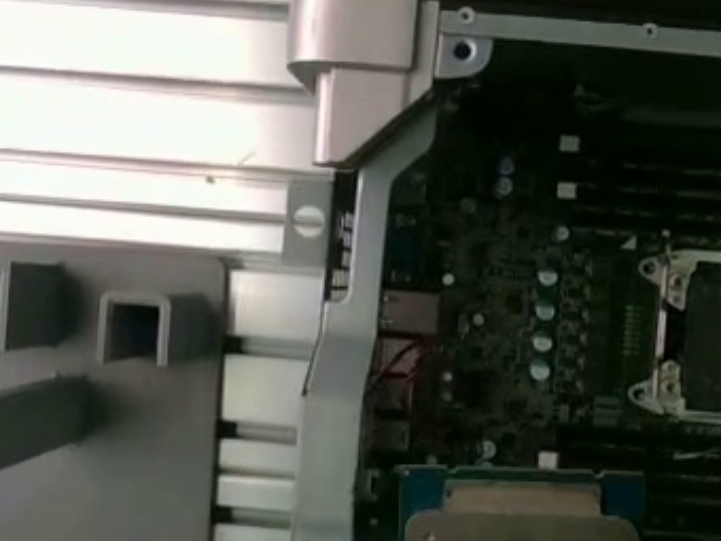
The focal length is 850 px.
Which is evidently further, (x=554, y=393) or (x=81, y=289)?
(x=81, y=289)

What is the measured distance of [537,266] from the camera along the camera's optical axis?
0.37m

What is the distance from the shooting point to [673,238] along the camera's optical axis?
358mm

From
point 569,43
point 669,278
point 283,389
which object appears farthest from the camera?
point 283,389

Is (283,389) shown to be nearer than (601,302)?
No

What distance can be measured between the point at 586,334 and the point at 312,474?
0.17 meters

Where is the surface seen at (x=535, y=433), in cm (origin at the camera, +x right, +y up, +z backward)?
(7.7, -7.2, -36.5)

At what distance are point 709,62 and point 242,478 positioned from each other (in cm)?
28.4

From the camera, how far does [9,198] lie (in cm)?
42.6

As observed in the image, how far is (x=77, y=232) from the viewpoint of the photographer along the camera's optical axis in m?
0.42

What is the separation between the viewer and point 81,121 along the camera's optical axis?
16.58 inches

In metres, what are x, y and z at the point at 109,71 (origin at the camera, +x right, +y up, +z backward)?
(-0.119, 0.096, -0.420)

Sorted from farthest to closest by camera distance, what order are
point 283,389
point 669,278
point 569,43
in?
1. point 283,389
2. point 669,278
3. point 569,43

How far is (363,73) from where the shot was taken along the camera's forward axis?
9.07 inches

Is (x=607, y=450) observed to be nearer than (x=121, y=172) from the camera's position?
Yes

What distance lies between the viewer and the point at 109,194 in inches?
16.48

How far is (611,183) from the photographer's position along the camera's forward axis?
360 mm

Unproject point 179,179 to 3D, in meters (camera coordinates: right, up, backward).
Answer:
(-0.085, 0.044, -0.414)

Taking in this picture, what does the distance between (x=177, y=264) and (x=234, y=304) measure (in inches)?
1.27

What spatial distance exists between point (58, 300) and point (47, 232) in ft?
0.12

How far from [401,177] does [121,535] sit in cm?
25.2

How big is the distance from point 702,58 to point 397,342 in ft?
0.57

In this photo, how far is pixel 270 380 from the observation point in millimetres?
406
